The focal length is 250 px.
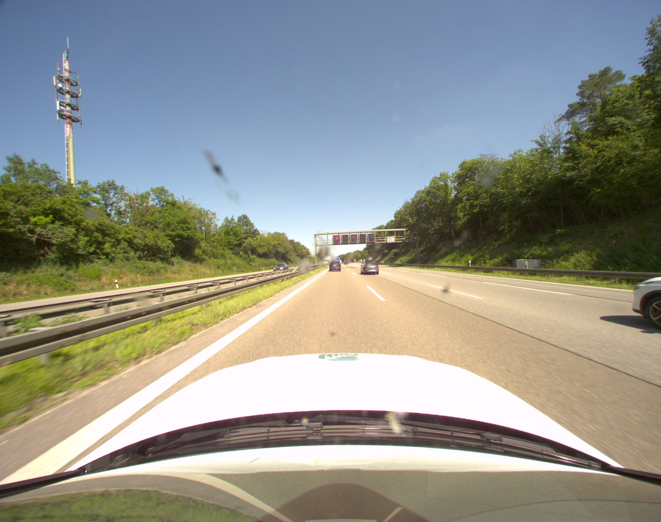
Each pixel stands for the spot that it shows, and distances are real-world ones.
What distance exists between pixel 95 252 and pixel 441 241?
57724 mm

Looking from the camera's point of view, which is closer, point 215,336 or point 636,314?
point 215,336

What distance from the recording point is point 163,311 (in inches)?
205

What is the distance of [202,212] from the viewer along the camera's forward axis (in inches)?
2343

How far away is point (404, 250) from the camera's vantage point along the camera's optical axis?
78.4m

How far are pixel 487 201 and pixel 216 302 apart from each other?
40.1 m

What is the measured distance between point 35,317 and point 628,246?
2714 cm

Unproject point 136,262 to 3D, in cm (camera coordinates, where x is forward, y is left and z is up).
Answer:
(3532, 2838, -45)

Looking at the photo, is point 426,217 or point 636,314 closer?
point 636,314

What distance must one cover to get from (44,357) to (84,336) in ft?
1.86

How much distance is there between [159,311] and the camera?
16.9 feet

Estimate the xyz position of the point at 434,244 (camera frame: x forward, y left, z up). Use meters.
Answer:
(56.14, -22.45, 3.43)

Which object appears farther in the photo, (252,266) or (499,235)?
(252,266)

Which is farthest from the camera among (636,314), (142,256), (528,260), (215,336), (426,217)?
(426,217)

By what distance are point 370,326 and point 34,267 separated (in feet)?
114

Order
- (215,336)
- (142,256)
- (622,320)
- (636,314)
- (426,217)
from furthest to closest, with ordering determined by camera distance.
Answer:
(426,217)
(142,256)
(636,314)
(622,320)
(215,336)

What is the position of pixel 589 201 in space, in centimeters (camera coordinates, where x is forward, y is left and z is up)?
(2303, -2367, 529)

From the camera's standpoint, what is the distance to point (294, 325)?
19.2ft

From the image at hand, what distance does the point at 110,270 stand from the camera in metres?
28.7

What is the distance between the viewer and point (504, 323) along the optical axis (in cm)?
562

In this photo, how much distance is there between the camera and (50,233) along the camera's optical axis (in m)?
24.2

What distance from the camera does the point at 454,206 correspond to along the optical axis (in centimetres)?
4749

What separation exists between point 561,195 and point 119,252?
53036 mm
